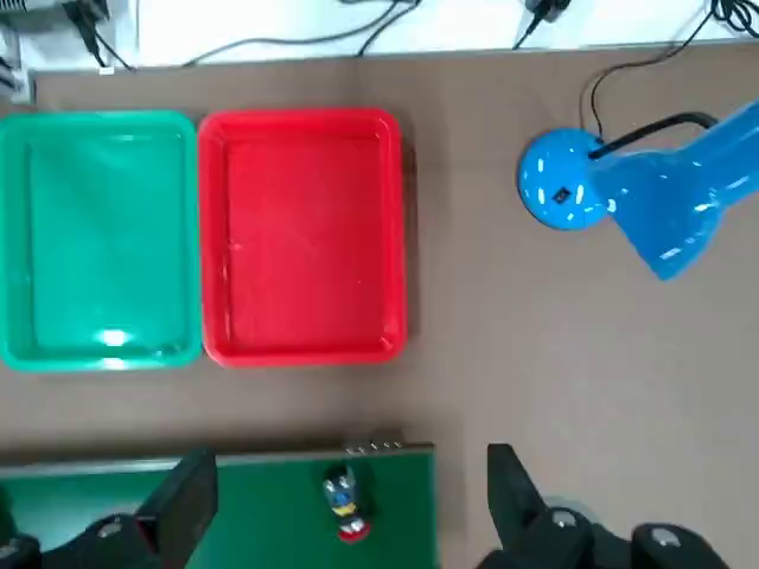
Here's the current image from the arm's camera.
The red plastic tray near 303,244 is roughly 25.9 cm across.
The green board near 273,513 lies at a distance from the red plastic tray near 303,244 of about 34.2 cm.
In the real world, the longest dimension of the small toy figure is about 9.1 cm.
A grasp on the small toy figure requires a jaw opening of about 3.4 cm.
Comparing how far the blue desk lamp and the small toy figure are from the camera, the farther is the small toy figure.
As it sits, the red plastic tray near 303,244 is 3.3 cm tall.
